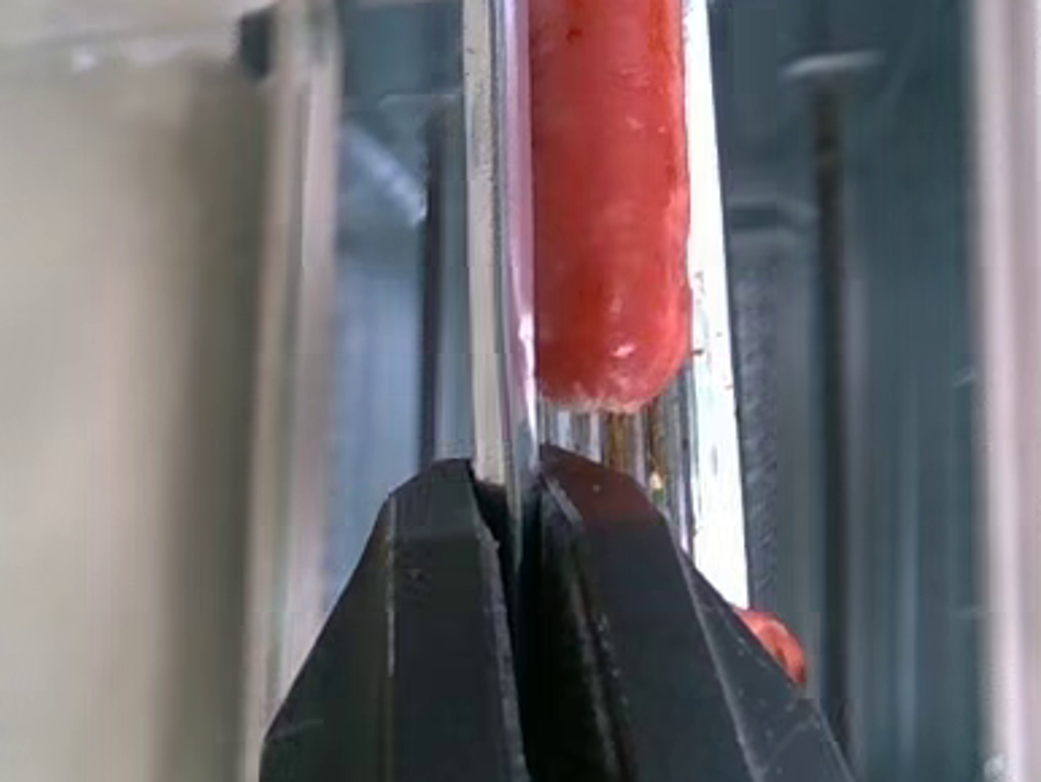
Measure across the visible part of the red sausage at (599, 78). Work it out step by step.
Actual span ≈ 1.4 cm
Endpoints: (532, 80), (680, 77)
Span in pixels = √((680 − 532)² + (80 − 77)²) = 148 px
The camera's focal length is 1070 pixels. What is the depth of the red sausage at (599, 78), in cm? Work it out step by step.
Depth = focal length × actual span / span in pixels = 1070 × 1.4 / 148 = 10.1 cm
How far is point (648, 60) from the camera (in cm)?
9.8
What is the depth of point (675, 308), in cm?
9.5
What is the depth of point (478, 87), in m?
0.10
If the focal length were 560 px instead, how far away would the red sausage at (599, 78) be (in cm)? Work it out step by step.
Depth = focal length × actual span / span in pixels = 560 × 1.4 / 148 = 5.3 cm
